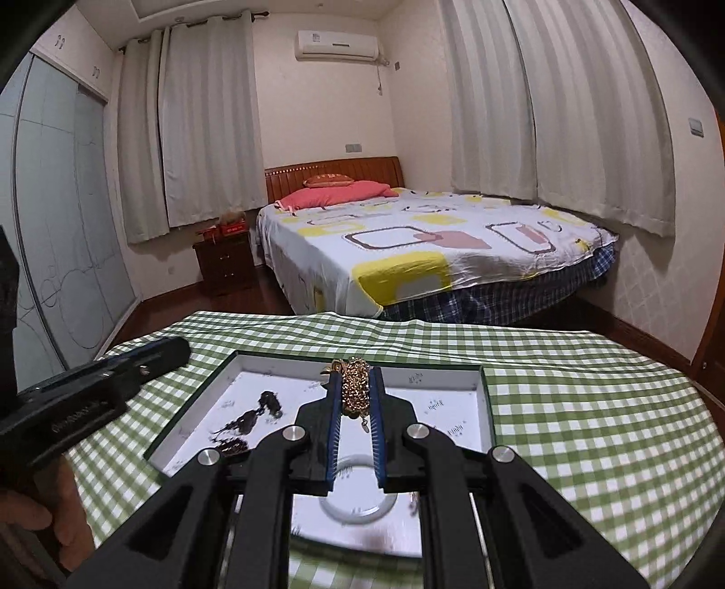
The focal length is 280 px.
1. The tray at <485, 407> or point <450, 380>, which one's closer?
the tray at <485, 407>
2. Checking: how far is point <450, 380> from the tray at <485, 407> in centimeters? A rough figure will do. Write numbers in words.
six centimetres
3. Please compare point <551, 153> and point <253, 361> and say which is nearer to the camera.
point <253, 361>
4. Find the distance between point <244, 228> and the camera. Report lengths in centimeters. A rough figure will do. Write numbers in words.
two hundred two centimetres
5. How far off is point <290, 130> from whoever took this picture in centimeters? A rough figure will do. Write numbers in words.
two hundred sixteen centimetres
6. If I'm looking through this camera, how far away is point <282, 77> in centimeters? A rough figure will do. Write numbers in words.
one hundred eighty-eight centimetres
